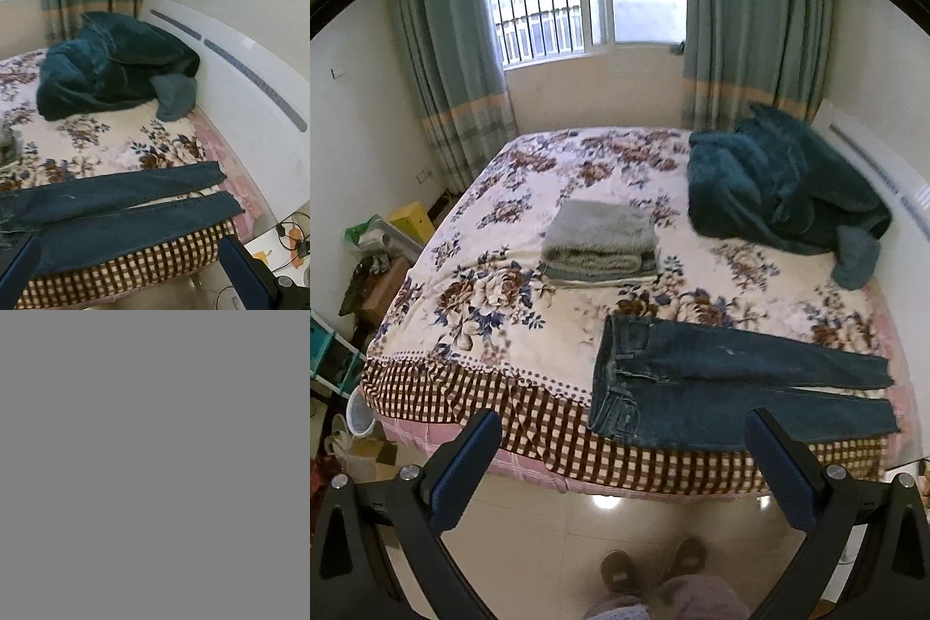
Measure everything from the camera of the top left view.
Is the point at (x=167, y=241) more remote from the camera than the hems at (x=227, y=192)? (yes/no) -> no
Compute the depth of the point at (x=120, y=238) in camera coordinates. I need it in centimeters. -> 52.0
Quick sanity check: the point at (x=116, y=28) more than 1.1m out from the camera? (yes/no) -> no
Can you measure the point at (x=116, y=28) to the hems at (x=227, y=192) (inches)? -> 32.8
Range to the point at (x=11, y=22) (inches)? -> 44.5
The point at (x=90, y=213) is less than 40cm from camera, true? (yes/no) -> no
